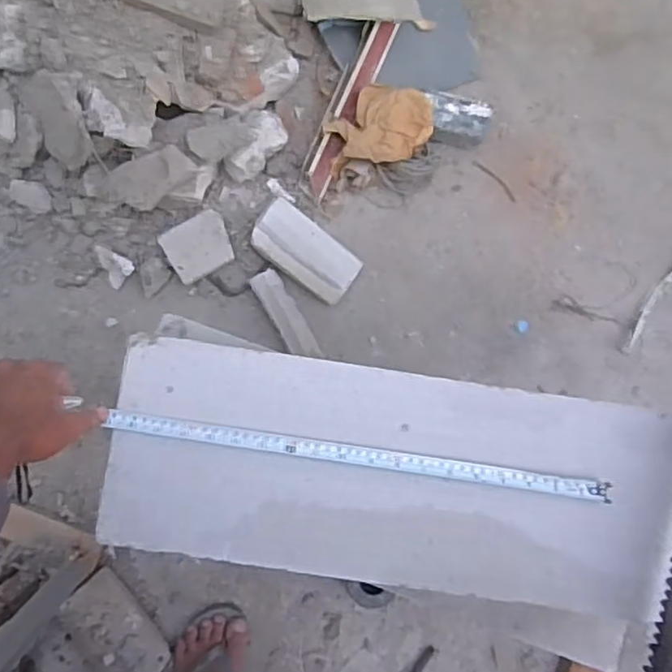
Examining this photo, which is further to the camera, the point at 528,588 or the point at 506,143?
the point at 506,143

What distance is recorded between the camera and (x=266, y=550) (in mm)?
604

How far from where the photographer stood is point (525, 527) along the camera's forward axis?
0.644 meters

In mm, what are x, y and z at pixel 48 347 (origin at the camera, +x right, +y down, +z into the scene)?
(-508, 20, 1049)

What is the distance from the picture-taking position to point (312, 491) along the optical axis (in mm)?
613

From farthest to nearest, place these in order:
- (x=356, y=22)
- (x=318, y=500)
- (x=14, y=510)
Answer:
(x=356, y=22)
(x=14, y=510)
(x=318, y=500)

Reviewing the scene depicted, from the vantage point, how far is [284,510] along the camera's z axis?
61.0cm

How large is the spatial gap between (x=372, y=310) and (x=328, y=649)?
1.878 feet

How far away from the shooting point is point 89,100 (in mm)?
929

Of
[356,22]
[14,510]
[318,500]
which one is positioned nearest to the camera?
[318,500]

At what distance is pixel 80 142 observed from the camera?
3.057 feet

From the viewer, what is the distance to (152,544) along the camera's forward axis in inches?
23.11

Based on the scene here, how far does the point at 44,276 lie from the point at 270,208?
1.390 feet

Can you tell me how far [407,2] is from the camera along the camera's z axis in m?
1.113

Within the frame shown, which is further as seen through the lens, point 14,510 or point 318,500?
point 14,510

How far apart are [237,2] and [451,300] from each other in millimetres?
646

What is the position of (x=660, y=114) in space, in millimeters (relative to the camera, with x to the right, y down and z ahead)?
(600, -423, 1261)

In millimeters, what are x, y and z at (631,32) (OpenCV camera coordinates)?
(557, -591, 1269)

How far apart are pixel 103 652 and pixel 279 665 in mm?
288

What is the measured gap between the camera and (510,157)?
1.234 meters

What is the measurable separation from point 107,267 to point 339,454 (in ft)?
2.126

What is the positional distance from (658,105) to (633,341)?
45.2 centimetres

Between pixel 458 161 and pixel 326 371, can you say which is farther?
pixel 458 161
